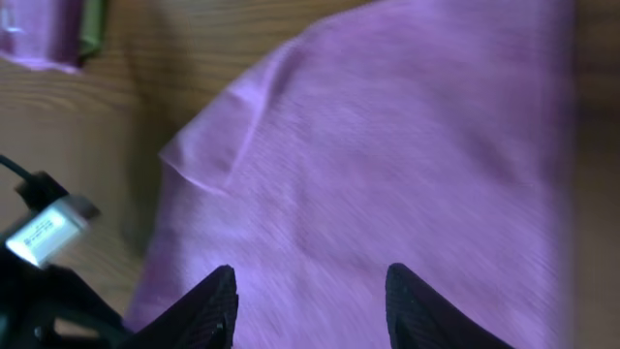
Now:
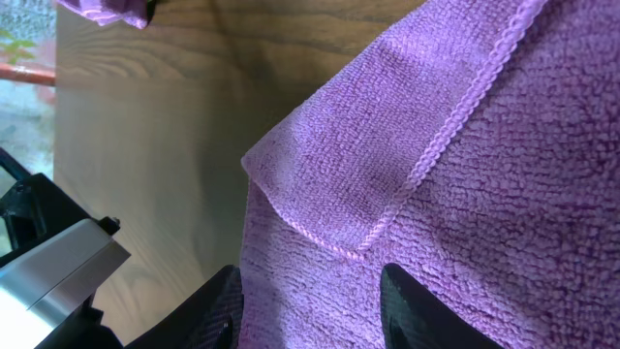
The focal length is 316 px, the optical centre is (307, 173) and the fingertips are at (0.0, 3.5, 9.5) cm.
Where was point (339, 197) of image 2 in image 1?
[213, 163]
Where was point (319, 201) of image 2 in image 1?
[205, 166]
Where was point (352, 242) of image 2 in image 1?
[221, 184]
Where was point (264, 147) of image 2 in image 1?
[173, 145]
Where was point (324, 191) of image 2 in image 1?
[206, 161]
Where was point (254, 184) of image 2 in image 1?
[168, 165]
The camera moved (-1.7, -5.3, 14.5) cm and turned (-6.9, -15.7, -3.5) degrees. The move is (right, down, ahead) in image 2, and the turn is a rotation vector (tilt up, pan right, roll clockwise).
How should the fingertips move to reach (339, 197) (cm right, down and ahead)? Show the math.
In image 1: (213, 163)
Lens distortion: small
Without the rotation = (213, 163) rotated by (6.9, 15.7, 3.5) degrees = (304, 123)
Parallax in y = 123 - 197 = -74 px
Pixels from centre = 123 - 173 = -50 px
Depth = (focal length * move down - pixels from centre * move ahead) / parallax = (316 * (-5.3) - (-50) * 14.5) / (-74) = (-1674.8 - (-725)) / (-74) = -949.8 / (-74) = 12.8 cm
Right of the camera = (x - centre x) * depth / focal length = (339 - 307) * 12.8 / 316 = 1.3 cm
Down from the camera = (y - centre y) * depth / focal length = (197 - 173) * 12.8 / 316 = 1.0 cm
Offset = (right, down, depth) - fingertips = (1.3, 1.0, 12.8) - (0.0, 3.5, 9.5) = (1.3, -2.5, 3.3) cm
Between the fingers? no
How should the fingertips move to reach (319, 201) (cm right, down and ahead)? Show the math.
In image 1: (205, 166)
Lens distortion: small
Without the rotation = (205, 166) rotated by (6.9, 15.7, 3.5) degrees = (296, 125)
Parallax in y = 125 - 201 = -76 px
Pixels from centre = 125 - 173 = -48 px
Depth = (focal length * move down - pixels from centre * move ahead) / parallax = (316 * (-5.3) - (-48) * 14.5) / (-76) = (-1674.8 - (-696)) / (-76) = -978.8 / (-76) = 12.9 cm
Right of the camera = (x - centre x) * depth / focal length = (319 - 307) * 12.9 / 316 = 0.5 cm
Down from the camera = (y - centre y) * depth / focal length = (201 - 173) * 12.9 / 316 = 1.1 cm
Offset = (right, down, depth) - fingertips = (0.5, 1.1, 12.9) - (0.0, 3.5, 9.5) = (0.5, -2.4, 3.4) cm
Between the fingers? no
